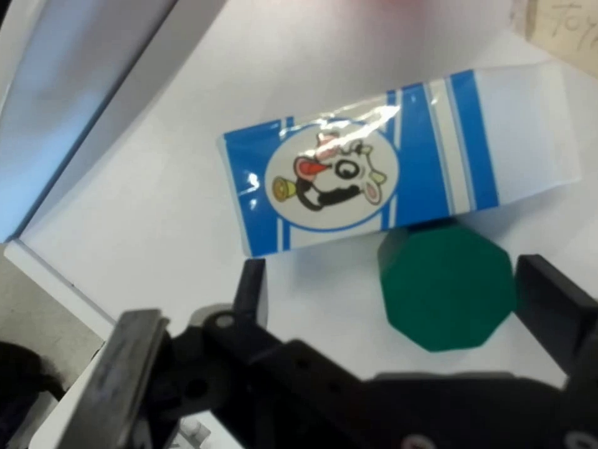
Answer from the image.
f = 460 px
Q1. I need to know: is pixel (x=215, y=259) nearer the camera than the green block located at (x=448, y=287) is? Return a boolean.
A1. False

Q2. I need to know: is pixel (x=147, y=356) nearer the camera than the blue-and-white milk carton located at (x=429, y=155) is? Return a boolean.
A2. True

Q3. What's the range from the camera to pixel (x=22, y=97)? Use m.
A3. 0.150 m or so.

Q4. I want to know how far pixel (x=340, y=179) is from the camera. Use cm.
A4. Approximately 13.2 cm.

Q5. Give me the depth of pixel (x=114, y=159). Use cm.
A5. About 19.1 cm.

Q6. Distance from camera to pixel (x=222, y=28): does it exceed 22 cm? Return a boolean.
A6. False

